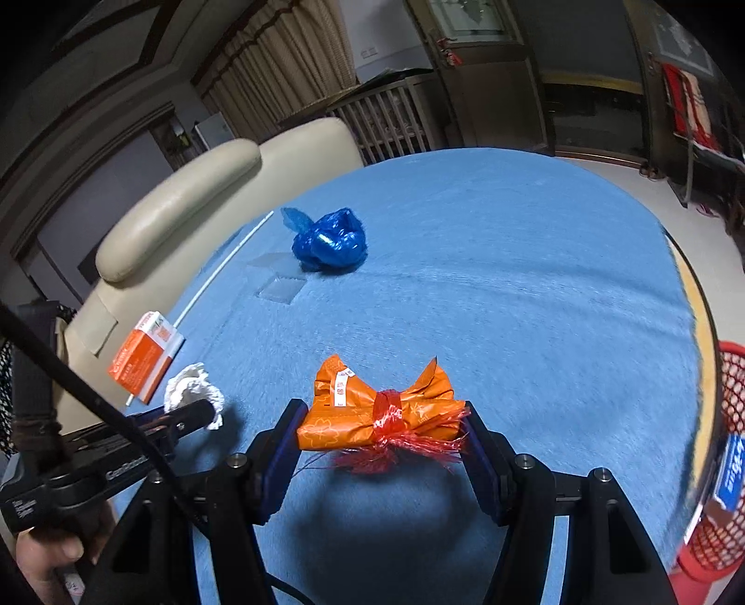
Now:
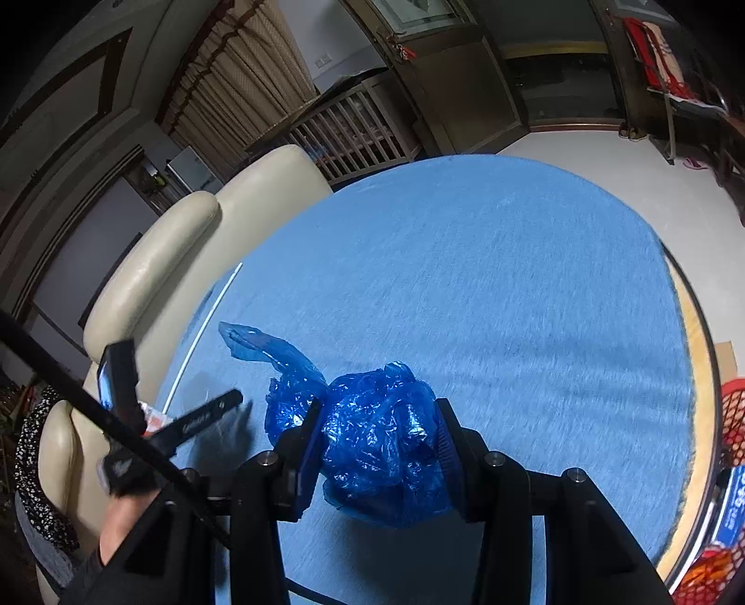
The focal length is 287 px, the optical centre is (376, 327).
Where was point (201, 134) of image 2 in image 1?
[234, 102]
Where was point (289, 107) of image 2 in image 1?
[327, 91]
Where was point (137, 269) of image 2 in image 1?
[171, 194]
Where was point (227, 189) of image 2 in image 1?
[271, 143]
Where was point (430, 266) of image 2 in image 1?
[474, 216]
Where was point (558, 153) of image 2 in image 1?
hidden
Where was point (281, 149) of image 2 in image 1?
[326, 120]
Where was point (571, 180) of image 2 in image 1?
[593, 178]
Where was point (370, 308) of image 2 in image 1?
[419, 239]
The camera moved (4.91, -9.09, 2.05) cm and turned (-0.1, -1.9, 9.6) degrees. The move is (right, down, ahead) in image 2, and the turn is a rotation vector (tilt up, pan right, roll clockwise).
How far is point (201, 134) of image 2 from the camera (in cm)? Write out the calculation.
Match in image 1: (234, 102)
Lens distortion: too large to triangulate
Depth by eye ≈ 275.8 cm
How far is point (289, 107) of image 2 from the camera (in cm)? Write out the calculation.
Match in image 1: (327, 91)
Lens distortion: too large to triangulate
Depth by eye ≈ 222.0 cm
